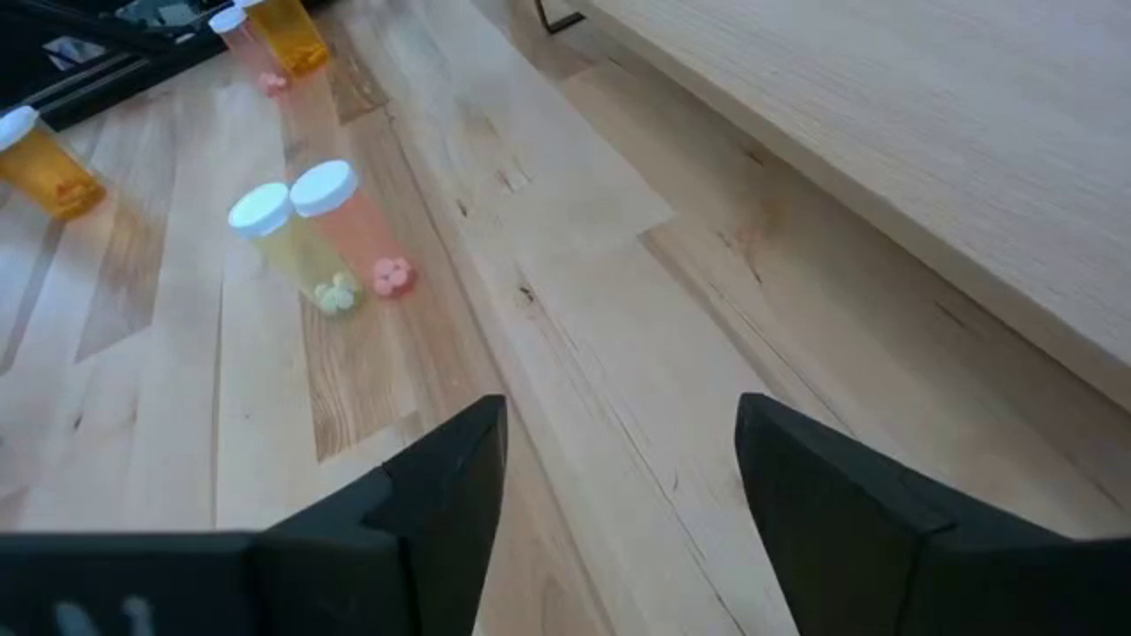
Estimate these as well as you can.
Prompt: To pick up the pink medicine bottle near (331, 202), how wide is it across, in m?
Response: Approx. 0.025 meters.

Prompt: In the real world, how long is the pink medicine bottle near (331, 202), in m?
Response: Approx. 0.065 meters.

